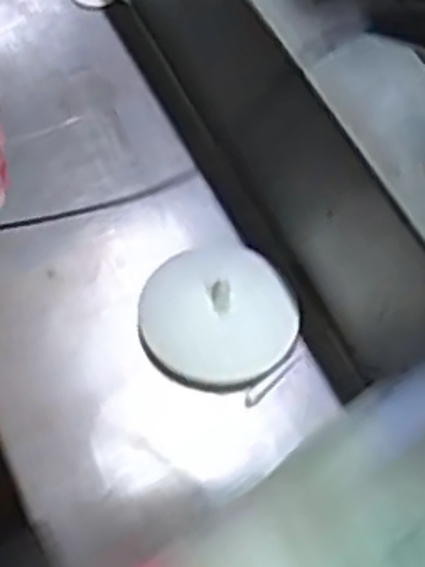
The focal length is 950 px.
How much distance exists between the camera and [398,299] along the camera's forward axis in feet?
2.110

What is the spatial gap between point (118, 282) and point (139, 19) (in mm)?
302

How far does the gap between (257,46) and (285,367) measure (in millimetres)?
246

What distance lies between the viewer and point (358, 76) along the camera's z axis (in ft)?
2.155

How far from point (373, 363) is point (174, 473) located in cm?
16.7

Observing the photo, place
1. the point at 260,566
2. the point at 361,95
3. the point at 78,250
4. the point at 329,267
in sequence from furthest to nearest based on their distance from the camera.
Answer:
the point at 78,250 > the point at 329,267 > the point at 361,95 > the point at 260,566

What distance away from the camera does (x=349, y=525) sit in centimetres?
27.8

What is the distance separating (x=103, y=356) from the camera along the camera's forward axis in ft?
2.442

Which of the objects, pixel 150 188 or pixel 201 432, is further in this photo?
pixel 150 188

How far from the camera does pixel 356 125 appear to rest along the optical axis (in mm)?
630

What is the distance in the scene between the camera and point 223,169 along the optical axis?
2.724 feet

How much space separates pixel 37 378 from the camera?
73.8 centimetres

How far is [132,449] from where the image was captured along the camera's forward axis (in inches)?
27.60

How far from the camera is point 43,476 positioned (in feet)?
2.259

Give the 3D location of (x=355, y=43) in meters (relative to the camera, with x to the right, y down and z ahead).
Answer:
(0.103, -0.174, 0.673)

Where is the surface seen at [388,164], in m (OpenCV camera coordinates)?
(0.116, -0.078, 0.616)

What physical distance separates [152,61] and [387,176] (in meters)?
0.373

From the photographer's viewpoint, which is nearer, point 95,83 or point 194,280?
point 194,280

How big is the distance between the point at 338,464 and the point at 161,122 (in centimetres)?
62.6

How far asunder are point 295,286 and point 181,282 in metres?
0.093

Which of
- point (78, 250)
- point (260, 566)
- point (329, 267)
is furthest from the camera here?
point (78, 250)

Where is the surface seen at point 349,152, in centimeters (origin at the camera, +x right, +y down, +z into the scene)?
(9.3, -8.9, 63.6)

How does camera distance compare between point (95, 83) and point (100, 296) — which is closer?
point (100, 296)
